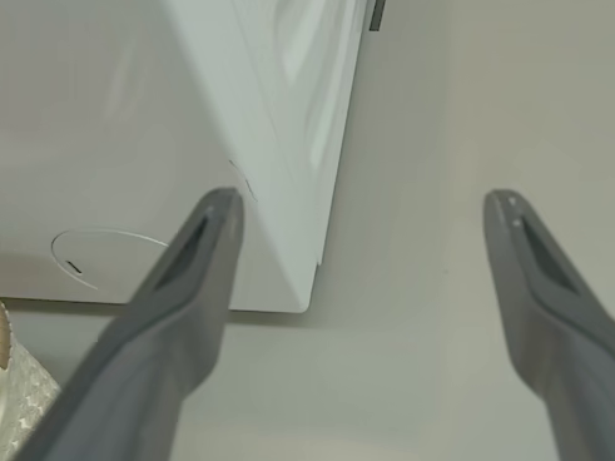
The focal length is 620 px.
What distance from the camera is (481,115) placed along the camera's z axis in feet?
1.80

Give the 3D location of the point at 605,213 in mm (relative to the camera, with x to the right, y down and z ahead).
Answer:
(233, -13, 474)

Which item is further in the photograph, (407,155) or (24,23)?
(407,155)

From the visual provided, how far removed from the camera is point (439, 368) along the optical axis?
428 millimetres

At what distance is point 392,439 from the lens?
1.339 ft

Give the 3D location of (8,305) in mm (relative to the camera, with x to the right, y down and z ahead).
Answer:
(-239, 58, 513)

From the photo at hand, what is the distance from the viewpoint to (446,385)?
42.1 centimetres

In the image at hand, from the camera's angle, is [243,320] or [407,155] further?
[407,155]

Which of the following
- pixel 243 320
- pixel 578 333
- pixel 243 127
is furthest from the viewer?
pixel 243 320

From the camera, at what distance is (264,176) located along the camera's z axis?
335mm

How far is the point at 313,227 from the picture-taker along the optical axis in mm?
441

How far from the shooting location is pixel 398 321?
453mm

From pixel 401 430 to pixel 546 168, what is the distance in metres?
0.24

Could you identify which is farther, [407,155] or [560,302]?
[407,155]

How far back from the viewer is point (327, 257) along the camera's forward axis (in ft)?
1.62

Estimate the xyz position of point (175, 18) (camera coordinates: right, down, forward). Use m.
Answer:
(-0.050, -0.081, 0.229)

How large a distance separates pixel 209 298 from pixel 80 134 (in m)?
0.23

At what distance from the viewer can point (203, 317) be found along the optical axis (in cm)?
8.5

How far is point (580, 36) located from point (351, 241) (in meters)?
0.32

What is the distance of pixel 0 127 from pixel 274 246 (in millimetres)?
158

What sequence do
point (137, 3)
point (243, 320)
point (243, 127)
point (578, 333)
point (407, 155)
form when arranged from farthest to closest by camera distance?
point (407, 155)
point (243, 320)
point (243, 127)
point (137, 3)
point (578, 333)

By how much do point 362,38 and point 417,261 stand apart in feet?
0.91

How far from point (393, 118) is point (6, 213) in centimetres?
33.7
